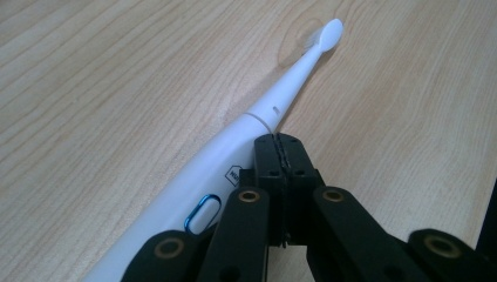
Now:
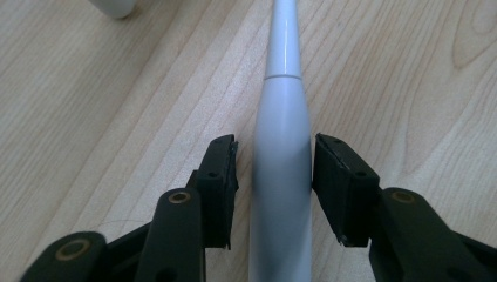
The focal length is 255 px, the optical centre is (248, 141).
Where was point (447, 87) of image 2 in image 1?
[270, 79]
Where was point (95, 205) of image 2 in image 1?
out of view
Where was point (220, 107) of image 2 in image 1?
[48, 60]
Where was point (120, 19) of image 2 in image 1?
out of view
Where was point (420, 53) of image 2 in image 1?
[250, 50]
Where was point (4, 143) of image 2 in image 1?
out of view
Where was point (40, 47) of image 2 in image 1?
out of view
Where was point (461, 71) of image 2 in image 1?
[284, 69]
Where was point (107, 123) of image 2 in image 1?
out of view
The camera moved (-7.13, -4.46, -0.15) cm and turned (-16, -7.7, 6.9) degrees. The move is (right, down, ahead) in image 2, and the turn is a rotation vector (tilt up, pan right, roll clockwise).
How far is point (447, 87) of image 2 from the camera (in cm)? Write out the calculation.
In image 1: (270, 79)
Lens distortion: small
Without the rotation = (270, 79) rotated by (16, 7.7, -6.9) degrees = (297, -11)
Disparity in x = 297 - 447 = -150 px
Pixels from centre = 297 - 248 = 49 px
Depth = (focal length * move right - pixels from centre * move ahead) / disparity = (255 * (-7.13) - 49 * (-0.15)) / (-150) = (-1818.15 - (-7.35)) / (-150) = -1810.8 / (-150) = 12.1 cm
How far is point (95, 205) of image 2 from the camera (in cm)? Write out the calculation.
In image 1: out of view, so can't triangulate
Depth by eye: about 11.6 cm
